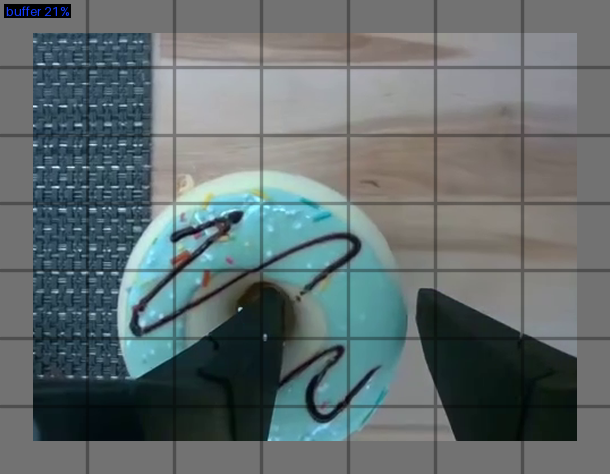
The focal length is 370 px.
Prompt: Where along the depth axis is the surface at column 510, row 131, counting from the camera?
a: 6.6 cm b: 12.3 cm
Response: b: 12.3 cm

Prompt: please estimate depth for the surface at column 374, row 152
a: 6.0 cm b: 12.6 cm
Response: b: 12.6 cm

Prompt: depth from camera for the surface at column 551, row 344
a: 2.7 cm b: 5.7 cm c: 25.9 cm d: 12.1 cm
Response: d: 12.1 cm

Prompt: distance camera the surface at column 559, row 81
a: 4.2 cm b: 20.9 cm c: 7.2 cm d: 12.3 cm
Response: d: 12.3 cm

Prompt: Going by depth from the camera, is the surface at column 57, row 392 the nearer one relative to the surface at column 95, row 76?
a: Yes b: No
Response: a: Yes

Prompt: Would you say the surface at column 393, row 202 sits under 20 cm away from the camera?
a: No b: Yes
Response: b: Yes

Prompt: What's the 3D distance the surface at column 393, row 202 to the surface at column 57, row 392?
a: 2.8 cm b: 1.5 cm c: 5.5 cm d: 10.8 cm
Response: d: 10.8 cm

